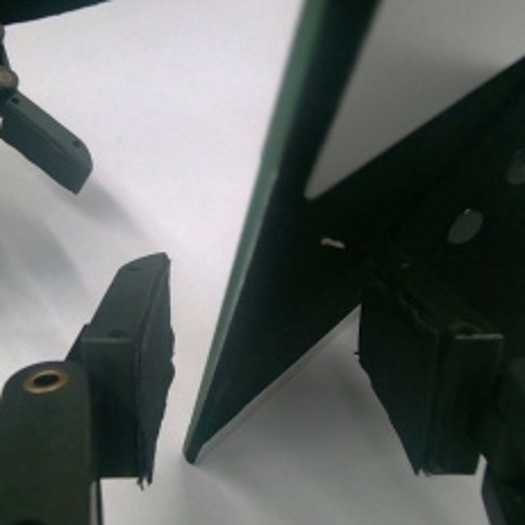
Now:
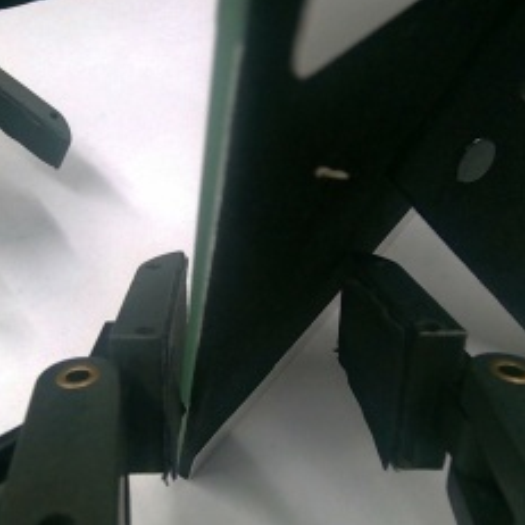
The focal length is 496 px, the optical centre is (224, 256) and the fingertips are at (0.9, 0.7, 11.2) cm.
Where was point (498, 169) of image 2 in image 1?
[485, 234]
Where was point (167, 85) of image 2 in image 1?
[184, 111]
